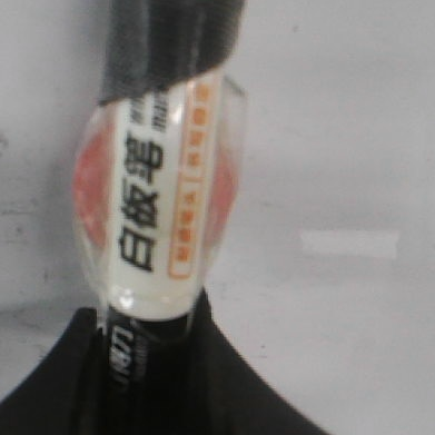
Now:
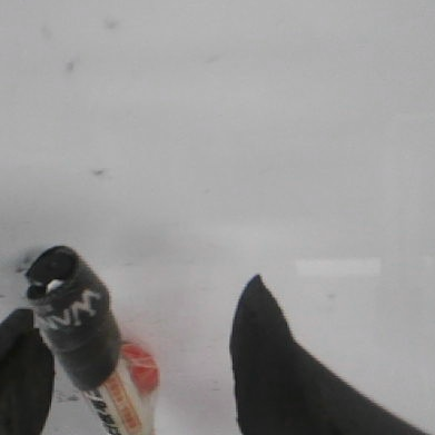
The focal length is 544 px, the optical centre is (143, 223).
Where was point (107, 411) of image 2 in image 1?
moved
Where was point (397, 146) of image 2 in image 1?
out of view
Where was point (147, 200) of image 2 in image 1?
hidden
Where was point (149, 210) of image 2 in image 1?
hidden
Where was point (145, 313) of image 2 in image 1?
hidden
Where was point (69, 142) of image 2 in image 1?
out of view
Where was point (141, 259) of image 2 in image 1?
hidden
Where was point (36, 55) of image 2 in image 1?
out of view
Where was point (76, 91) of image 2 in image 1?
out of view
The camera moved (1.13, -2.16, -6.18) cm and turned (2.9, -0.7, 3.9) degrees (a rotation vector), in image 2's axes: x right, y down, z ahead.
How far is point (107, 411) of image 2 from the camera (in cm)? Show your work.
Match in image 1: it moved, so can't triangulate
Estimated depth ≈ 16.0 cm
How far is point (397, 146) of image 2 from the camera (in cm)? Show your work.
Match in image 1: out of view, so can't triangulate
Estimated depth ≈ 15.2 cm
